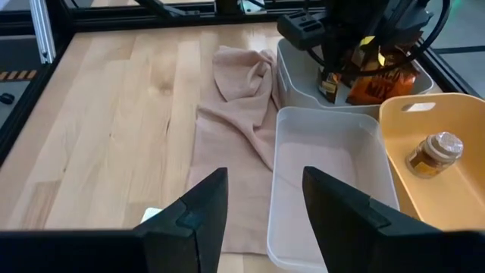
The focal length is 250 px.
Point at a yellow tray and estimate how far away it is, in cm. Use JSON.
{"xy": [462, 114], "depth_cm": 32.7}
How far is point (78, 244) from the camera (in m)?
0.034
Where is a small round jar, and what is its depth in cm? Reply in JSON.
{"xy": [433, 154], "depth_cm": 30.0}
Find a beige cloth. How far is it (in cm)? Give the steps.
Pixel: (236, 129)
Endpoints: (194, 146), (273, 152)
Size in the image = sqrt((273 - 194)^2 + (152 - 146)^2) = 79 px
Actual size ≈ 11.4 cm
Depth = focal length * actual size / size in the image = 250 * 11.4 / 79 = 36.1 cm
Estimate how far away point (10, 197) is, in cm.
31.6
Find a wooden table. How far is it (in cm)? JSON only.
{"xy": [107, 114], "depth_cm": 40.0}
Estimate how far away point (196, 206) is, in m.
0.068
